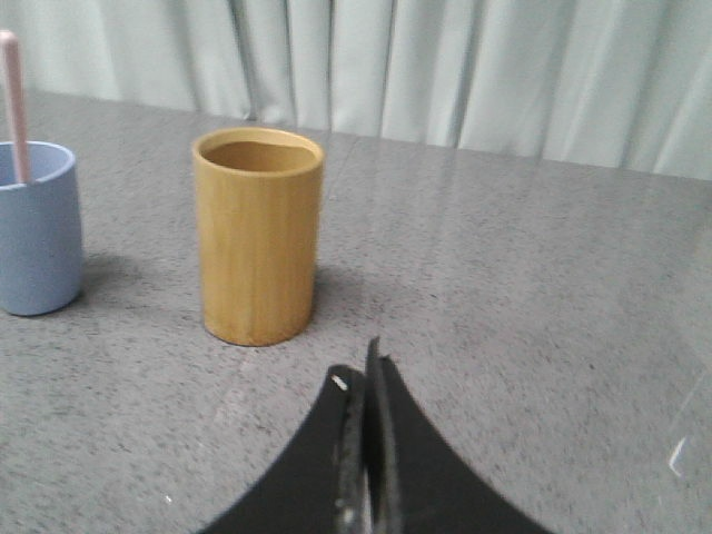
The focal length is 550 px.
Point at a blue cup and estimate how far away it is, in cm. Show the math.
Location: (40, 221)
Opposite edges: (41, 142), (41, 313)
Size in pixels = 313 - 142 = 171 px
True size ≈ 11.9 cm
Distance = focal length × true size / size in pixels = 550 × 11.9 / 171 = 38.3 cm
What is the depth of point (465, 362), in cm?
38.1
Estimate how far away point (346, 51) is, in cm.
70.6
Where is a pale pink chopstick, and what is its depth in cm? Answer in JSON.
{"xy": [18, 150], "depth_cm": 31.3}
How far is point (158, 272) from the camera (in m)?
0.446
